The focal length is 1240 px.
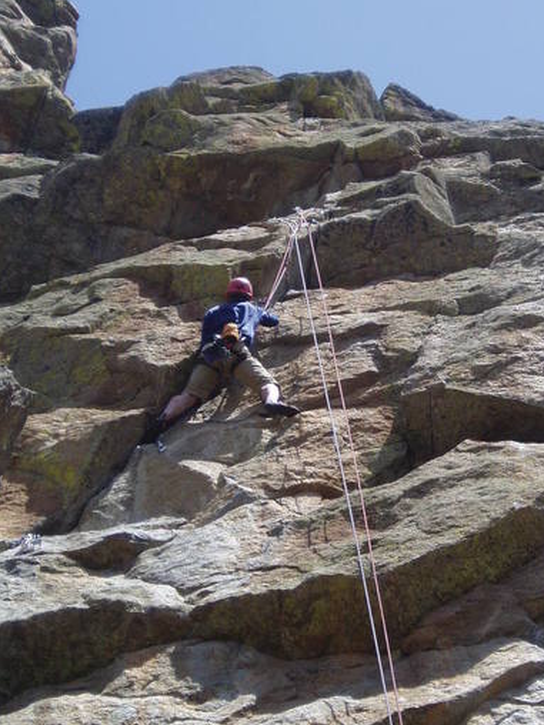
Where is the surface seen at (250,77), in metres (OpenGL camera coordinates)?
(-0.41, 5.52, -24.17)

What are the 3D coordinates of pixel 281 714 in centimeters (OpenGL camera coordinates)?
(6, -197, -692)

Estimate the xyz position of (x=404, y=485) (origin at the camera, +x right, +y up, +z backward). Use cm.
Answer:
(91, -85, -850)

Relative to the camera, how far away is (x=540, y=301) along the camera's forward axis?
11084 millimetres

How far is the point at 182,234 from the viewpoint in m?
17.1

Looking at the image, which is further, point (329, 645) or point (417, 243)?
point (417, 243)

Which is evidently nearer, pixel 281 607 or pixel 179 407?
pixel 281 607

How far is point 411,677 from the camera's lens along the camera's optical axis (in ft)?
23.1

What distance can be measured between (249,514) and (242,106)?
1436 centimetres

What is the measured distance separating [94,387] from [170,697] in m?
5.42

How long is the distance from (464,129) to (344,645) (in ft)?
42.2

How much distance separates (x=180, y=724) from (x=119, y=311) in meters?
7.12

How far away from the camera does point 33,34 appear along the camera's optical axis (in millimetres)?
29146

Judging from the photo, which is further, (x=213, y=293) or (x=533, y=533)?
(x=213, y=293)

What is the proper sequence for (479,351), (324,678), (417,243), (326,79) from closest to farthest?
(324,678), (479,351), (417,243), (326,79)

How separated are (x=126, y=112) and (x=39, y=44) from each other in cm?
733

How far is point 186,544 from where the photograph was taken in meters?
8.62

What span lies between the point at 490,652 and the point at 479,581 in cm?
61

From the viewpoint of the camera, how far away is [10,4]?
3026 cm

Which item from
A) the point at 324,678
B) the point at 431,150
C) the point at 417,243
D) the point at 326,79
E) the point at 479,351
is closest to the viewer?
the point at 324,678

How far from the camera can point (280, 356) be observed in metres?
12.4

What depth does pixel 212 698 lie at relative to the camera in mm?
7300

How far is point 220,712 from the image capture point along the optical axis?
711cm
